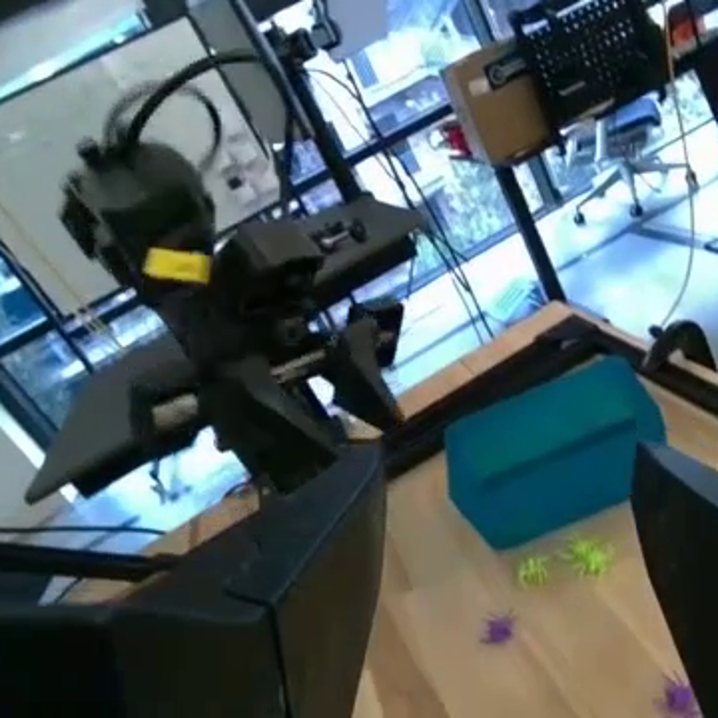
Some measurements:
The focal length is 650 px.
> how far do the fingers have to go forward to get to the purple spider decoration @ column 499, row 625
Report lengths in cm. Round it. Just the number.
29
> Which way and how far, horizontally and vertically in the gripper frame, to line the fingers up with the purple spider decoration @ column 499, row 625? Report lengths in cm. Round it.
right by 2; down by 30
